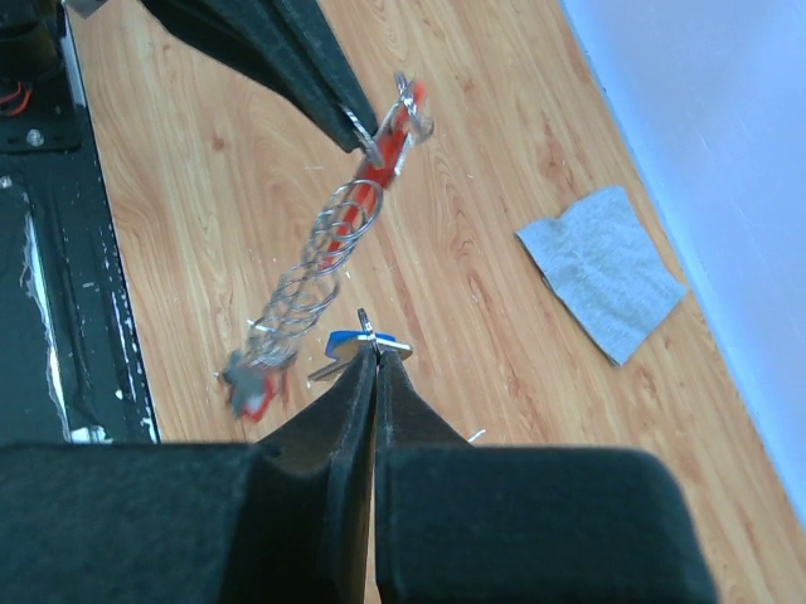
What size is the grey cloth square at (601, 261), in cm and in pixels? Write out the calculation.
True size ≈ 19.3 cm
Edges: (568, 208), (648, 335)
Apparent size = √((648 - 568)² + (335 - 208)²) = 150 px
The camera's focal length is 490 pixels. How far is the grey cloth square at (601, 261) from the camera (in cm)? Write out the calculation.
Depth = focal length × true size / apparent size = 490 × 19.3 / 150 = 63.0 cm
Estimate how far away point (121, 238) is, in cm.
46.3
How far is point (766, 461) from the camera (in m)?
0.65
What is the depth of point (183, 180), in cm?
50.0
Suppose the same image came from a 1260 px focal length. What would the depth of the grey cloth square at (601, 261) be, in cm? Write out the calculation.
Depth = focal length × true size / apparent size = 1260 × 19.3 / 150 = 162.1 cm
